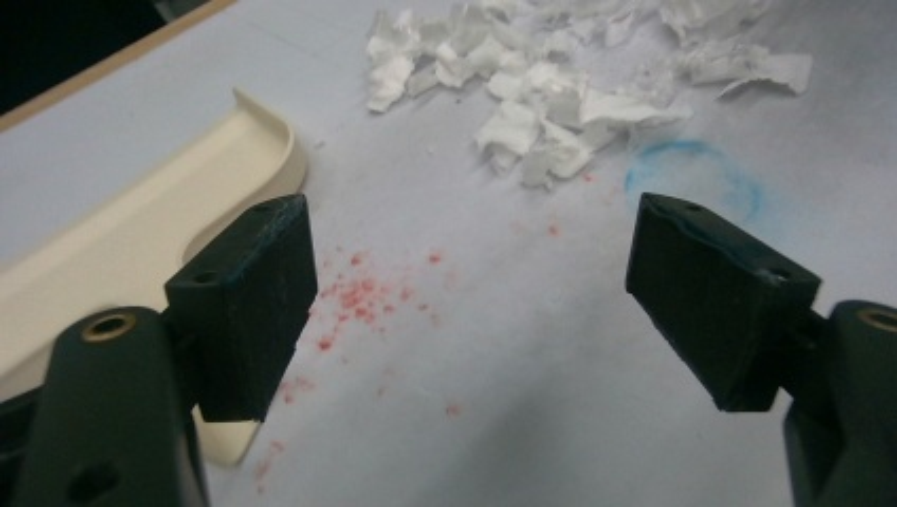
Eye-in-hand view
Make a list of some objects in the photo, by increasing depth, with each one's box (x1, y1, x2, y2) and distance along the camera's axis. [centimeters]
1. torn white paper piece: [580, 89, 694, 127]; 19.9 cm
2. torn white paper piece: [679, 42, 812, 97]; 20.4 cm
3. torn white paper piece: [476, 101, 539, 156]; 20.6 cm
4. cream plastic tray: [0, 91, 307, 465]; 21.7 cm
5. torn white paper piece: [468, 34, 508, 78]; 23.5 cm
6. torn white paper piece: [436, 42, 474, 89]; 23.8 cm
7. torn white paper piece: [368, 55, 415, 112]; 24.4 cm
8. torn white paper piece: [406, 63, 440, 97]; 24.6 cm

